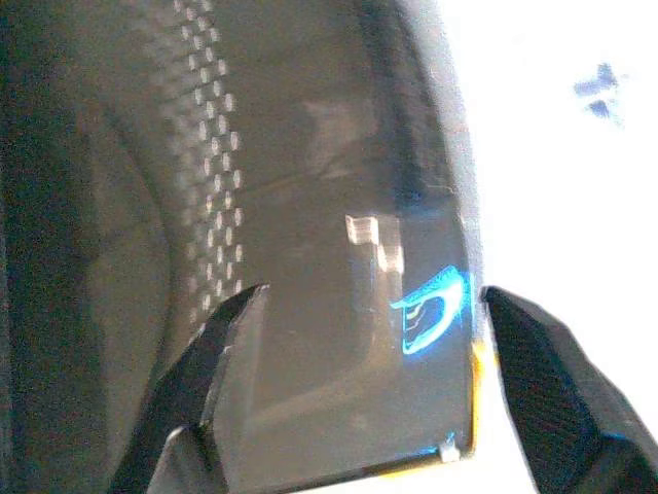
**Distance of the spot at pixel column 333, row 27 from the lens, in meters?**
0.303

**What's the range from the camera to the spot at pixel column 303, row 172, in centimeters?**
29.0

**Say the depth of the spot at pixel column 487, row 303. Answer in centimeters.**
10.3

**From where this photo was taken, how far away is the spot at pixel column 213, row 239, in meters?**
0.287

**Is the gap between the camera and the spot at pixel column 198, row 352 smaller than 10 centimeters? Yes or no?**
yes

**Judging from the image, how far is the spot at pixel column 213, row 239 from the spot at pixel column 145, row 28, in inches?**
6.7

